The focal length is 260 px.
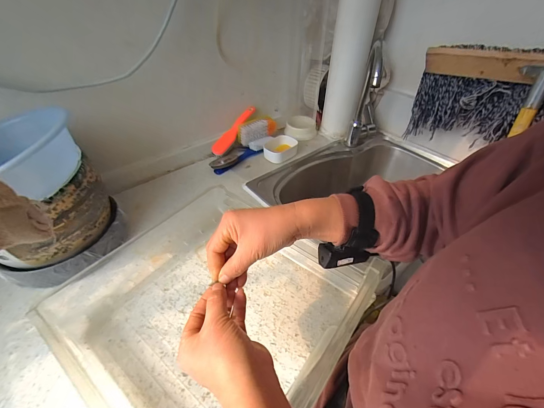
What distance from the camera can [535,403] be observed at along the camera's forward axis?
0.464 feet

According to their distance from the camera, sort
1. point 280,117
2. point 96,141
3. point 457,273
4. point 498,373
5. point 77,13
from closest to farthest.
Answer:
point 498,373
point 457,273
point 77,13
point 96,141
point 280,117

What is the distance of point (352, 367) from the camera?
292mm

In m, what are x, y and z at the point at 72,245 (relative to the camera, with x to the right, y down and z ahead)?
(-0.347, 0.073, 0.473)

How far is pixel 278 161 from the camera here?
2.513ft

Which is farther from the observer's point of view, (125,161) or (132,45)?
(125,161)

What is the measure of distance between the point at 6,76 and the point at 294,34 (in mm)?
636

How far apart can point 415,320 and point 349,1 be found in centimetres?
72.4

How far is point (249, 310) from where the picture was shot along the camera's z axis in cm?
45.6

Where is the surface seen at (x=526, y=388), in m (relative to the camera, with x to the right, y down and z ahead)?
(0.149, 0.108, 0.149)

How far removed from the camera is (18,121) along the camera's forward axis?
465mm

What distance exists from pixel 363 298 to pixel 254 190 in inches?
15.29

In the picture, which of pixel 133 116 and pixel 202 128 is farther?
pixel 202 128

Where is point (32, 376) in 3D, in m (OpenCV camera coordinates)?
(-0.341, 0.247, 0.389)

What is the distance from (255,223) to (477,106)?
66.3 cm

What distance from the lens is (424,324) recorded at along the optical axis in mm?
215

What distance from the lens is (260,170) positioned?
29.70 inches

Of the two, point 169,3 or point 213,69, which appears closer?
point 169,3

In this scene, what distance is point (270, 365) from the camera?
0.251 m

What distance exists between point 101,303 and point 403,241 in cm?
48.9

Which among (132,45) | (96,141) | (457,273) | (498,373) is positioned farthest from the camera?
(96,141)

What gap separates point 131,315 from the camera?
0.453 metres

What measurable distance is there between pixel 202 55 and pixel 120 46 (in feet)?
0.572
